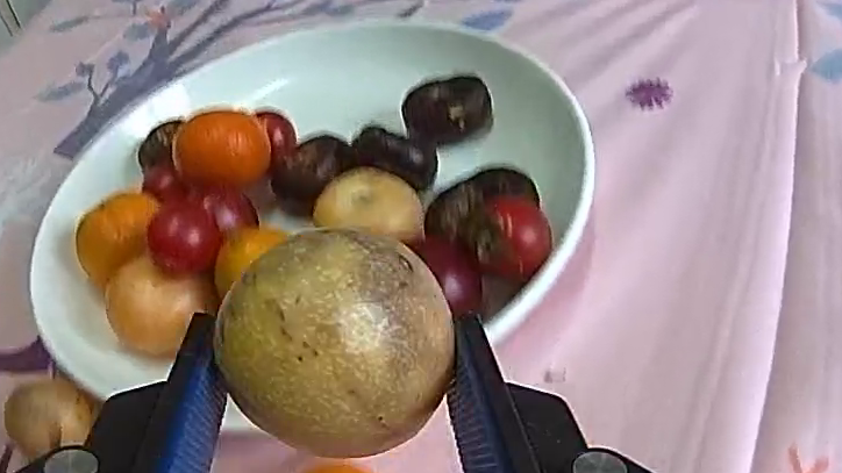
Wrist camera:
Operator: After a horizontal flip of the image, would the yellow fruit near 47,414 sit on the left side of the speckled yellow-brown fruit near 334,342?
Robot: no
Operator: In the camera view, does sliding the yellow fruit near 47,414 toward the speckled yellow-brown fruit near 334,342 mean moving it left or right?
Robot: right
